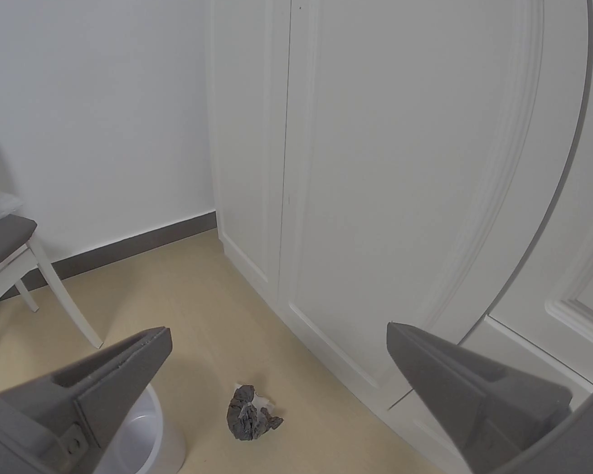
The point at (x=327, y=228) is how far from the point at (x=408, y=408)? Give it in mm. The distance from the point at (x=408, y=408) to the point at (x=327, y=228) is 398 mm.
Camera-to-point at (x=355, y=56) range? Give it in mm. From where the picture was taken, the point at (x=355, y=56) is about 250 mm away.
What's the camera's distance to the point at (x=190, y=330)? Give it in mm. The range from the camera to the point at (x=190, y=330) is 661 mm.
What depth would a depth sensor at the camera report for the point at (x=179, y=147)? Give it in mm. Seen from the camera, the point at (x=179, y=147) lies at a depth of 805 mm.
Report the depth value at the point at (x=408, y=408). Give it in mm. The distance from the camera to the point at (x=408, y=408) comes out to 392 mm.
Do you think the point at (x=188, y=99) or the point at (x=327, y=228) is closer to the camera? Comparing the point at (x=188, y=99) with the point at (x=327, y=228), the nearer to the camera is the point at (x=327, y=228).
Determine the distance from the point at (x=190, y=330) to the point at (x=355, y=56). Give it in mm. Taking depth into account, the point at (x=190, y=330) and the point at (x=355, y=56) are 781 mm apart.
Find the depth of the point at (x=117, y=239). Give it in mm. The point at (x=117, y=239) is at a depth of 807 mm.
